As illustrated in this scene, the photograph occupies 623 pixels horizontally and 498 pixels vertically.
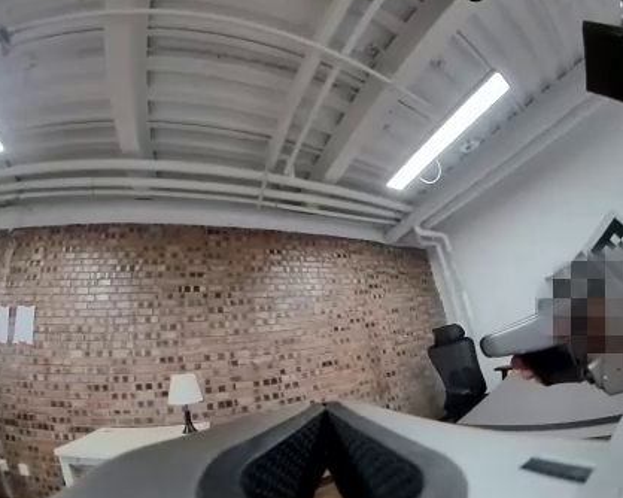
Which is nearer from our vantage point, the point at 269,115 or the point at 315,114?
the point at 315,114

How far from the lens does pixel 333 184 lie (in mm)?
2096

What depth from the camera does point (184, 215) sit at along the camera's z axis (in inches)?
71.77

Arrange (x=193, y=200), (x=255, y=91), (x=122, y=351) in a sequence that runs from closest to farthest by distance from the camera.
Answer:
(x=122, y=351), (x=255, y=91), (x=193, y=200)

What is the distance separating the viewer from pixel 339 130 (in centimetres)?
182.0

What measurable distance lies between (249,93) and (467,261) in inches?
110.21

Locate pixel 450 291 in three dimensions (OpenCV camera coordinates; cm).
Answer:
(167.9, 46.2, 240.4)

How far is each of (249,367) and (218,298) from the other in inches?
22.74

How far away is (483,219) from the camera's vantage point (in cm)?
228.9

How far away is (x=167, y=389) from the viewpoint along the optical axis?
1.163 meters

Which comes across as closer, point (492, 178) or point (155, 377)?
point (155, 377)

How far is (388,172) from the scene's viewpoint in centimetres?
245.3

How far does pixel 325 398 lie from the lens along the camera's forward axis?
1.554 meters

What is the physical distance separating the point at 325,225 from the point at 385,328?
1255mm

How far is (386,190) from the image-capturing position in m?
2.720

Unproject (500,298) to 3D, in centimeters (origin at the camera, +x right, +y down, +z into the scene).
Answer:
(208.3, 46.7, 199.1)

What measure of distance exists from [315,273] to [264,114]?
1422mm

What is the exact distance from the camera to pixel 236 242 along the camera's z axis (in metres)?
1.919

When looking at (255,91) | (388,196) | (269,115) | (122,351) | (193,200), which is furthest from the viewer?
(388,196)

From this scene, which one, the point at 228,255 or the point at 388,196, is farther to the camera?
the point at 388,196

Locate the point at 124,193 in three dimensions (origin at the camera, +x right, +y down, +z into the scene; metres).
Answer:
(-1.433, -0.490, 1.470)

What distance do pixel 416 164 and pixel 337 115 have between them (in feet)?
2.467

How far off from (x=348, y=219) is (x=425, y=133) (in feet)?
3.998
